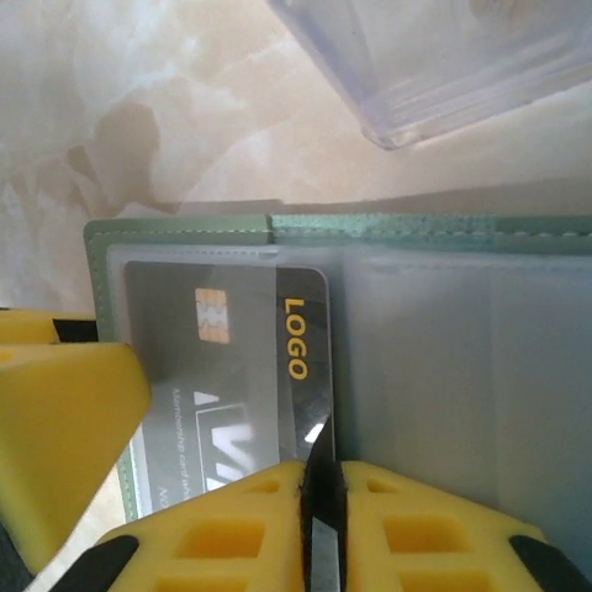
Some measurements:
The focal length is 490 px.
Suppose the picture is rotated 270 degrees clockwise. Is the card holder at 175,231 then in the top or bottom half?
bottom
Is the pixel column number of the card holder at 175,231 lower than that of the image's centre column?
yes
